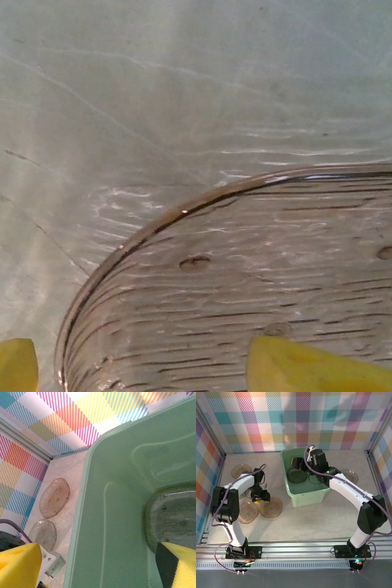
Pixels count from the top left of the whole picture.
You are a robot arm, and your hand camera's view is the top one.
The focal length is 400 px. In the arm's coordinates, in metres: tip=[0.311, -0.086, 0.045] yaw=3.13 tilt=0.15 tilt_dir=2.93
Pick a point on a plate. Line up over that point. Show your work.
Plate: at (275, 288)
Where the gripper would land: (126, 284)
Offset right in the picture: about 0.048 m
Offset up in the picture: about -0.007 m
Picture right, in the arm's axes = (cos(yaw), sin(yaw)) = (cos(3.13), sin(3.13)) = (-1.000, 0.012)
Picture up, in the arm's axes = (-sin(yaw), cos(yaw)) = (-0.012, -1.000)
Move = offset right * picture right + offset up * picture up = 0.048 * (-1.000, 0.012) + (-0.007) * (-0.012, -1.000) = (-0.048, 0.008) m
New position = tip + move = (0.311, -0.086) + (-0.048, 0.008) = (0.263, -0.078) m
Distance to move = sqrt((-0.048)^2 + 0.008^2) = 0.049 m
Lined up before moving (within 0.02 m)? 0.049 >= 0.02, so no
